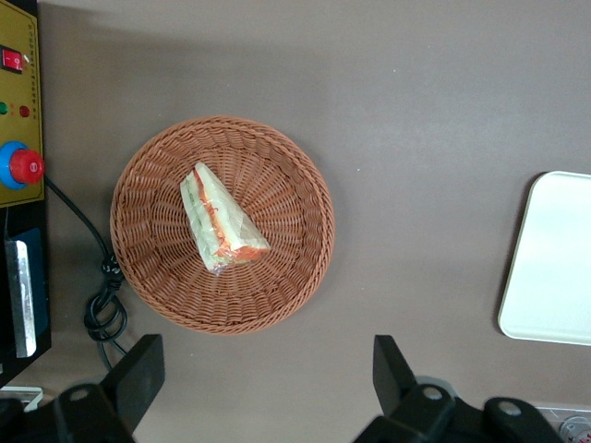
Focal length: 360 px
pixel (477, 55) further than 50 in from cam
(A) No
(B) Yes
(A)
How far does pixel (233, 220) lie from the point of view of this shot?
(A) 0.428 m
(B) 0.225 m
(A)
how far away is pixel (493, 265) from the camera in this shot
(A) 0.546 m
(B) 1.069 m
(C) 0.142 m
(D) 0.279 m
(A)
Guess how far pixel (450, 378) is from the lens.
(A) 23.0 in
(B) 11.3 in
(A)
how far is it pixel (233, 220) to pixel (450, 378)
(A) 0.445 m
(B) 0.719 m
(A)
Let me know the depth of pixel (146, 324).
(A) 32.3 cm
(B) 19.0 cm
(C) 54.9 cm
(C)
